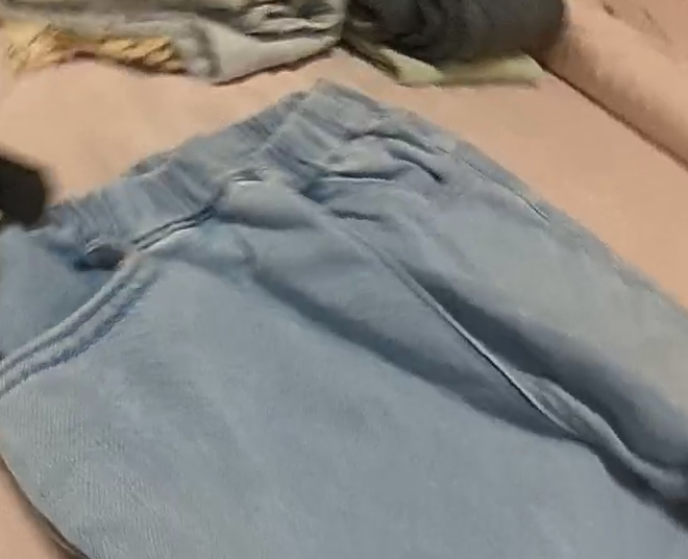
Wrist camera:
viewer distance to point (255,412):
18.1 cm
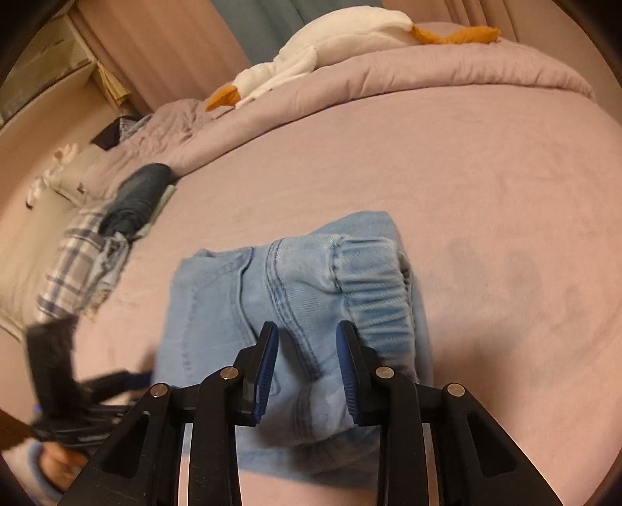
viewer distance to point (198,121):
85.5 cm
